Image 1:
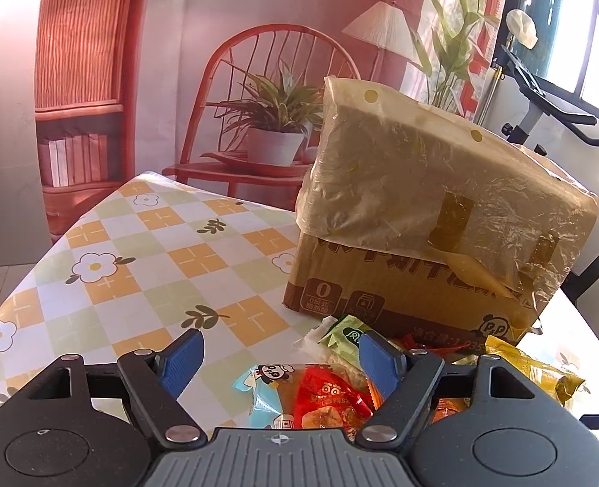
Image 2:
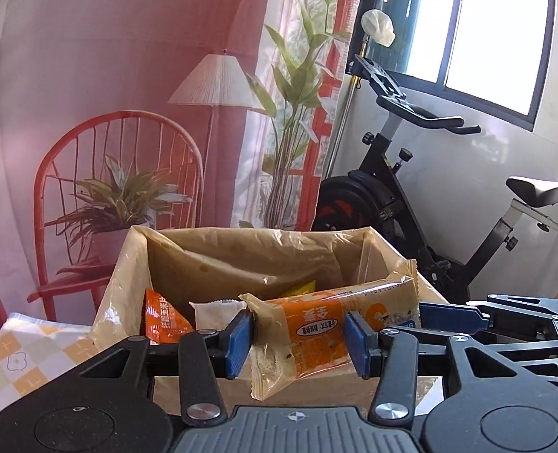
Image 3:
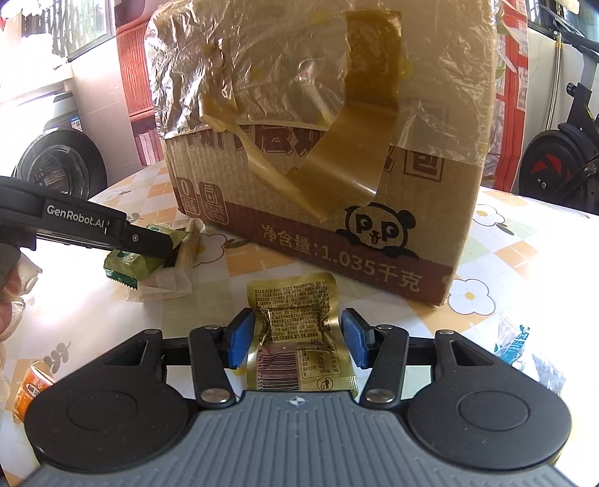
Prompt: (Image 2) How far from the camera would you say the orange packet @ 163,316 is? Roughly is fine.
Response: 12 inches.

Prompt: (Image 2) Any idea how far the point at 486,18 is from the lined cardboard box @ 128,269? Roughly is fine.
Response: 68 inches.

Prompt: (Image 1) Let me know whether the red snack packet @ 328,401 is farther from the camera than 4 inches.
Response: Yes.

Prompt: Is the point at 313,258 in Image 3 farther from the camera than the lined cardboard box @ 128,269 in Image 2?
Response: No.

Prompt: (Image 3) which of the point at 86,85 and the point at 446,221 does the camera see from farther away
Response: The point at 86,85.

